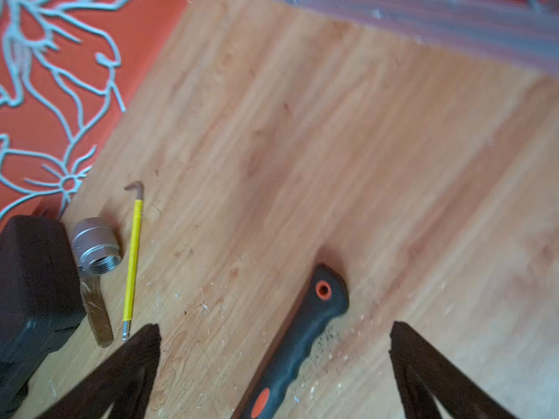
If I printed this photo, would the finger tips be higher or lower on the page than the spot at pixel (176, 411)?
Higher
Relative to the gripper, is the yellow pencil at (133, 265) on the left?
Yes
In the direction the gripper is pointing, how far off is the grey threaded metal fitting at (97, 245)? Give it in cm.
18.0
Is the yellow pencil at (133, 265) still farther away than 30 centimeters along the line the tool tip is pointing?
No
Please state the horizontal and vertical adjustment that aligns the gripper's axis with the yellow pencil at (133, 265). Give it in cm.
18.3 left, then 12.0 down
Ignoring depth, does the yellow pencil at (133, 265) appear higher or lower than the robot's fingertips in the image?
Higher
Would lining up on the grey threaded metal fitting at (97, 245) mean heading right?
No
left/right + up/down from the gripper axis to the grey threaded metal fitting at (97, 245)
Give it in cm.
22.5 left, then 9.5 down
